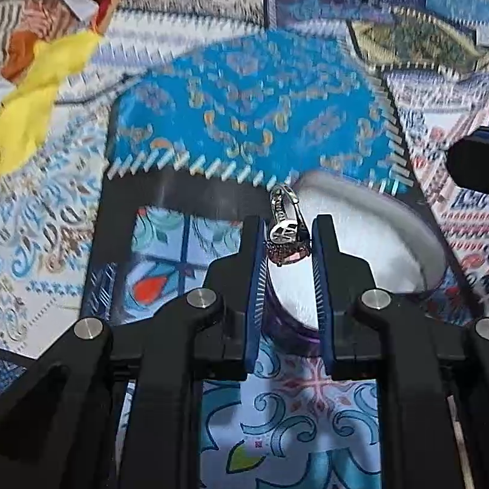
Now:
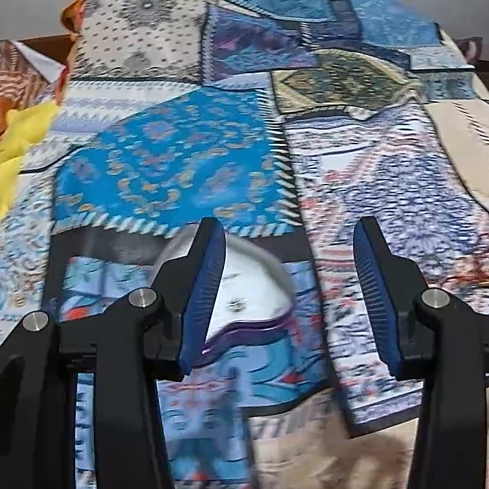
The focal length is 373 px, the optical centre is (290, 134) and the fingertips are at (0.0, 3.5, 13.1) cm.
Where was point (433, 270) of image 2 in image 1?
out of view
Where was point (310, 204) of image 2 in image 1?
[420, 163]
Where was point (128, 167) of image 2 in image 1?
[212, 100]
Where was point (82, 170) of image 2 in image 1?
[152, 99]
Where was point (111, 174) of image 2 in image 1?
[192, 106]
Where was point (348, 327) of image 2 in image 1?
out of view
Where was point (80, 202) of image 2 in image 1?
[150, 136]
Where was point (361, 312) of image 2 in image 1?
out of view
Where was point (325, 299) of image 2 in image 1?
[465, 269]
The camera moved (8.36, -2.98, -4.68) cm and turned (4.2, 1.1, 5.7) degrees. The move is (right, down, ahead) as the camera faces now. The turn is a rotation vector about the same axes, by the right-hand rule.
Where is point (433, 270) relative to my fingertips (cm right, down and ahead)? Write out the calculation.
Same point in image 1: out of view, so can't triangulate
Depth ~ 24.0 cm
Right of the camera ~ 10.2 cm
Down from the camera ~ 9.8 cm
Offset = (right, down, depth) - fingertips = (10.2, 9.8, 24.0) - (0.0, 3.5, 13.1) = (10.2, 6.3, 10.9) cm
If I closed now, would that point be between the fingertips? no
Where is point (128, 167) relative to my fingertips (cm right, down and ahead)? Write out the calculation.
Same point in image 1: (212, 100)
Lens distortion: too large to triangulate
Depth ~ 31.5 cm
Right of the camera ~ -14.7 cm
Down from the camera ~ 3.0 cm
Offset = (right, down, depth) - fingertips = (-14.7, 3.0, 31.5) - (0.0, 3.5, 13.1) = (-14.7, -0.5, 18.4) cm
If I closed now, would that point be between the fingertips? no
